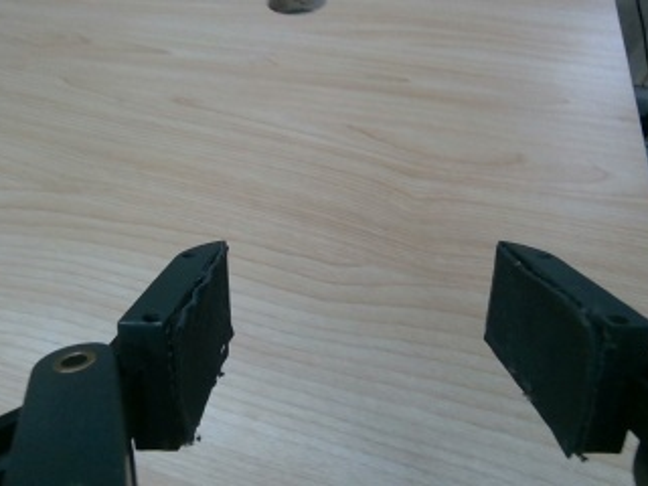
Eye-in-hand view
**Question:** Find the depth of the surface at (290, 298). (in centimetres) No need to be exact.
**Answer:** The surface at (290, 298) sits about 18 cm away.

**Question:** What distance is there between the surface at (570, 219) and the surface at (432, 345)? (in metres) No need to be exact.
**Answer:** ~0.10 m

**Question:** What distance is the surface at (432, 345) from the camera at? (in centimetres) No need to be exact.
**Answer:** Close to 17 cm.

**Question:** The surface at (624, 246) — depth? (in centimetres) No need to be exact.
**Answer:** It's about 19 cm away.

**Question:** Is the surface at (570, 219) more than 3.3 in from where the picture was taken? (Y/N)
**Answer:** Y.

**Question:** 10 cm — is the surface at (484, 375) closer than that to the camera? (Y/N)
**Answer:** N.

